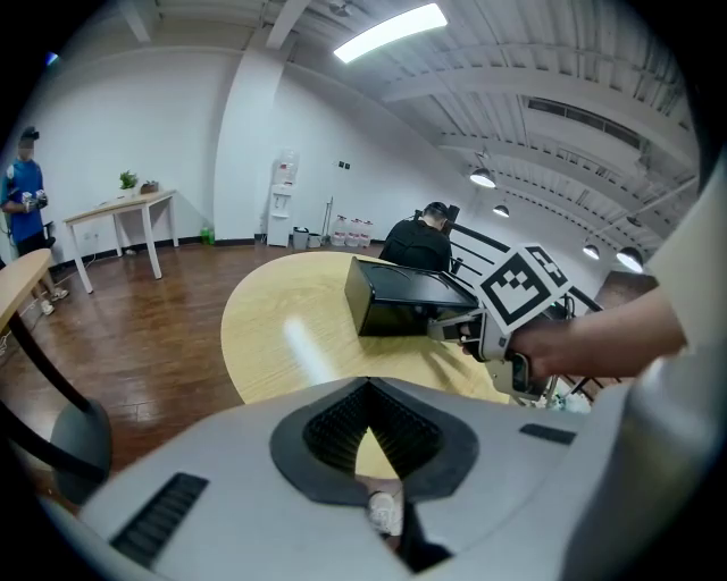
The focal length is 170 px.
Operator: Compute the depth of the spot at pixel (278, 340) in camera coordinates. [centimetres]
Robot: about 21.4 centimetres
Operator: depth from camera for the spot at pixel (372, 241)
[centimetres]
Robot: about 359.5 centimetres
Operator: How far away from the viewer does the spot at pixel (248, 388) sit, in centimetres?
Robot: about 14.6 centimetres
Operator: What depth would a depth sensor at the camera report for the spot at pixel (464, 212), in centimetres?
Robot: about 504.3 centimetres
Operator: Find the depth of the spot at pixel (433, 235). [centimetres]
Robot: about 116.1 centimetres
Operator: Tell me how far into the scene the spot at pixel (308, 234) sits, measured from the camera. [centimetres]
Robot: about 234.1 centimetres
